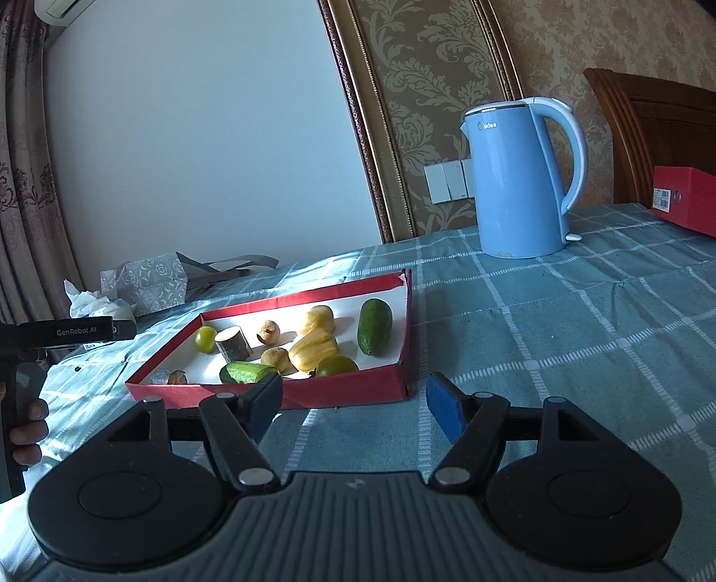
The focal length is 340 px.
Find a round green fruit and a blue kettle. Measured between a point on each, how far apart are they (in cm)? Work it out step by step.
Round green fruit: pixel (205, 339), depth ≈ 39.4 cm
Blue kettle: pixel (518, 179), depth ≈ 41.0 cm
Difference in the image plane ≈ 47.4 cm
Depth difference = 41.0 − 39.4 = 1.6 cm
Total distance = √(difference in the image plane² + depth difference²) = √(47.4² + 1.6²) = 47.4 cm
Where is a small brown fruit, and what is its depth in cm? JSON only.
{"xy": [269, 332], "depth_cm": 37.1}
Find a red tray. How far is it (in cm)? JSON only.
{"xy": [358, 391], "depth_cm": 24.0}
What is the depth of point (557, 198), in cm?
40.5
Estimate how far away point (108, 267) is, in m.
1.029
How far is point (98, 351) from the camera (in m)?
0.547
